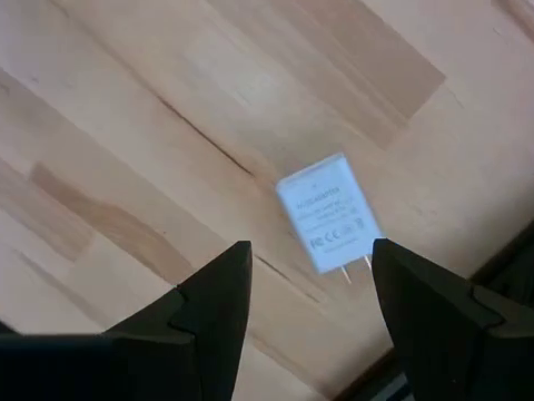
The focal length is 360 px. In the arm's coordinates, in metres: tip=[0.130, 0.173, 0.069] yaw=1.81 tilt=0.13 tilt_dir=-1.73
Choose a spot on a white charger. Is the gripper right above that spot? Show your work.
White charger: at (329, 227)
Spot straight below the gripper: (325, 199)
Gap right in the image ~ 0.002 m
Gap up in the image ~ -0.013 m
Image right, in the arm's axes = (cos(yaw), sin(yaw)) = (cos(1.81), sin(1.81)) = (-0.237, 0.972)
Image up, in the arm's axes = (-sin(yaw), cos(yaw)) = (-0.972, -0.237)
Move = gap right * image right + gap up * image up = 0.002 * (-0.237, 0.972) + (-0.013) * (-0.972, -0.237) = (0.012, 0.005) m
Target = tip + move = (0.130, 0.173) + (0.012, 0.005) = (0.142, 0.178) m
Length of the move = sqrt(0.012**2 + 0.005**2) = 0.013 m
Lined up (within 0.02 m)? 0.013 < 0.02, so yes
